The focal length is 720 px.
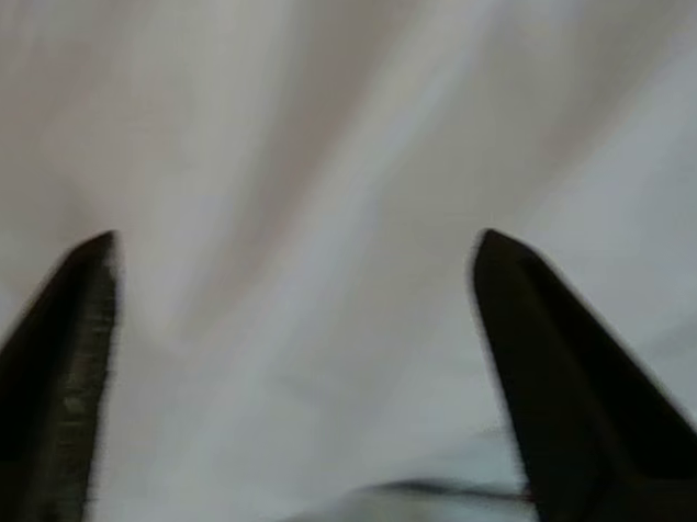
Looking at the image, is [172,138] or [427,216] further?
[427,216]

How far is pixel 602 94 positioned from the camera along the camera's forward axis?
24.2 centimetres

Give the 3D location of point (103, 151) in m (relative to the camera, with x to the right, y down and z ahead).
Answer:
(-0.065, -0.029, 0.184)

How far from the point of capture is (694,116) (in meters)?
0.24

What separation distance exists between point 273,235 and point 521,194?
87mm

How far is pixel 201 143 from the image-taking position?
186mm

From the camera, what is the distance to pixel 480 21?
222 mm

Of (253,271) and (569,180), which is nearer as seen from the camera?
(253,271)

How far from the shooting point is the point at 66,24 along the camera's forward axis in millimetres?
188

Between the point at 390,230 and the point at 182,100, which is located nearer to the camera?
the point at 182,100

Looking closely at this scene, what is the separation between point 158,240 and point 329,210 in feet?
0.16

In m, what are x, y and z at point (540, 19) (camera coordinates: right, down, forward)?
(0.058, -0.074, 0.235)

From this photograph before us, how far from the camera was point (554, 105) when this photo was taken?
9.43 inches

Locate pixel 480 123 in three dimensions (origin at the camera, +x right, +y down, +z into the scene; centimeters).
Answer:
(3.9, -4.2, 23.2)

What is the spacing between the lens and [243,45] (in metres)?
0.19

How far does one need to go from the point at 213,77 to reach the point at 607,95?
0.13 meters

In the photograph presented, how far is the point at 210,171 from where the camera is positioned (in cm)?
18.7

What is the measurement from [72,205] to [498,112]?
0.436ft

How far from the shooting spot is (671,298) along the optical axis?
26.0 cm

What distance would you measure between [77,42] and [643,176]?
0.580 ft

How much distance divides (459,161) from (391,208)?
0.092ft
